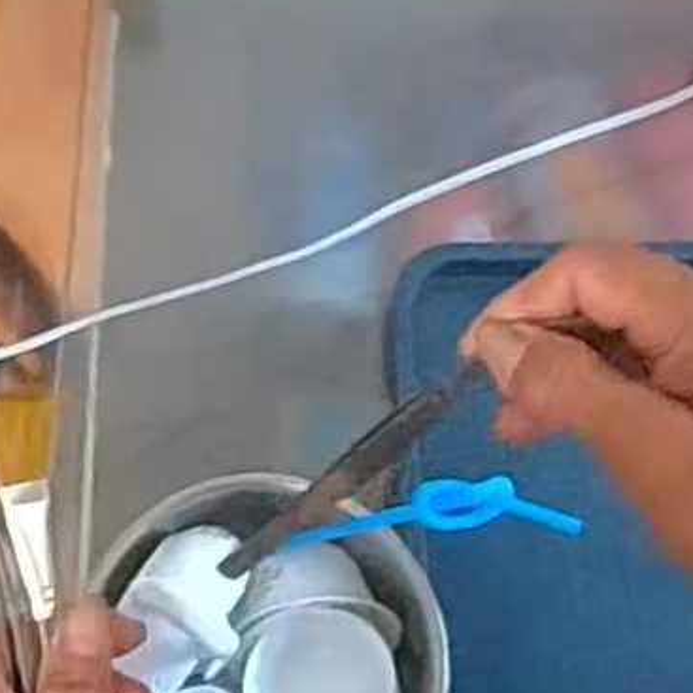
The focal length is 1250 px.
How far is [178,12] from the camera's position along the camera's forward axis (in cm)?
76.0

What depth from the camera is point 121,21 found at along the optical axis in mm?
750

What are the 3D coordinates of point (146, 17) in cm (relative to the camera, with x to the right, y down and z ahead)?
(-12.4, -20.3, 75.6)

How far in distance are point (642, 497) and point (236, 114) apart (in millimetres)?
484

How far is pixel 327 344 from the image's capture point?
2.487ft

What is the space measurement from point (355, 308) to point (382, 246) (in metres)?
0.047

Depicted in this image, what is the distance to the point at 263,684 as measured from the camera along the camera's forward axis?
551mm

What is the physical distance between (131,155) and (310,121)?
0.370ft

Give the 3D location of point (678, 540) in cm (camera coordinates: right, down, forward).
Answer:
(9.0, 5.3, 34.5)

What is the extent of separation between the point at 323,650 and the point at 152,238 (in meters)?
0.303

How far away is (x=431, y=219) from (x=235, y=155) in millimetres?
133

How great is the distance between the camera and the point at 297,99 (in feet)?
2.526

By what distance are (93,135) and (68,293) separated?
9.6cm

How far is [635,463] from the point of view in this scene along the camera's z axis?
0.346 m

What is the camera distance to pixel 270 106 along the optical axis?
0.769m

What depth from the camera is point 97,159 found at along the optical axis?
72.2cm

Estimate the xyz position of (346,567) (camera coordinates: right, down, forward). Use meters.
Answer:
(0.000, 0.101, 0.579)

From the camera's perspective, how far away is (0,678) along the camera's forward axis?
1.324 ft
